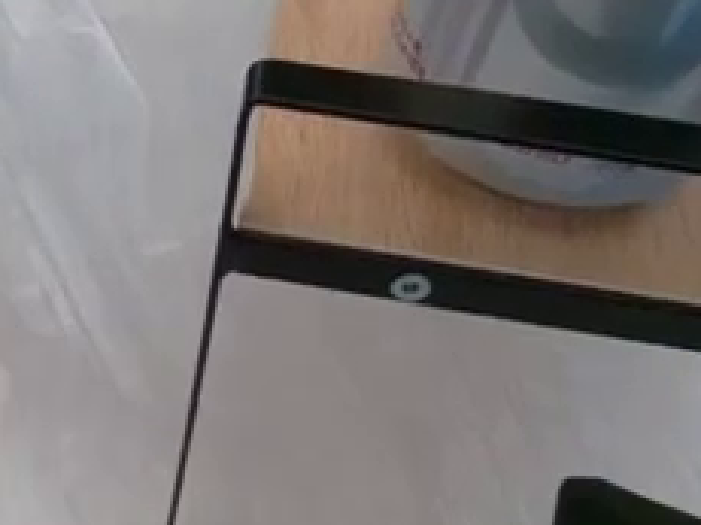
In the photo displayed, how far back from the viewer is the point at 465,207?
7.76 inches

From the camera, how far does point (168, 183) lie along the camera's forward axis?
0.392 m

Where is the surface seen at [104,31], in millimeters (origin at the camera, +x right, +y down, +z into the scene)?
(-113, -106, 449)

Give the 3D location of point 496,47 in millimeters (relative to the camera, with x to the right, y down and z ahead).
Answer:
(22, -35, 172)

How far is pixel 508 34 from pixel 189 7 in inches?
12.97

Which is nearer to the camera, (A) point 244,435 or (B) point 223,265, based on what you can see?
(B) point 223,265

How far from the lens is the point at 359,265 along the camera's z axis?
0.615 feet

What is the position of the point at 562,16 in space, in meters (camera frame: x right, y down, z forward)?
(0.031, -0.037, 0.166)

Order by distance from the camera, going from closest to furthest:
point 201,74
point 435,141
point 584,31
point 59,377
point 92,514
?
point 584,31
point 435,141
point 92,514
point 59,377
point 201,74

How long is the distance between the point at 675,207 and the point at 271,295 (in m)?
0.080

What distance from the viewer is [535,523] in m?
0.251

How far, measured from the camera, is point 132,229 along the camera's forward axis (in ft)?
1.221

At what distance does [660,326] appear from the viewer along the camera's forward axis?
0.194 m

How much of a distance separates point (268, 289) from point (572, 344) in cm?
5.8

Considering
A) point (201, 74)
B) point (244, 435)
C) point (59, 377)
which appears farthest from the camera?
point (201, 74)

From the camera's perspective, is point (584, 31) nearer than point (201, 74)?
Yes

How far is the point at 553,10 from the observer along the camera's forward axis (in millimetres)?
166

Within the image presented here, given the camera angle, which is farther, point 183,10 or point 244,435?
point 183,10

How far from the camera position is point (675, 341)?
196 mm

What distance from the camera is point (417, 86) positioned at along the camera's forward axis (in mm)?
165

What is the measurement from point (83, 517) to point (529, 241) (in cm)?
16.7

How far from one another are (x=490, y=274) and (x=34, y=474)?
0.174m

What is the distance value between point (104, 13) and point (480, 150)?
0.316 metres
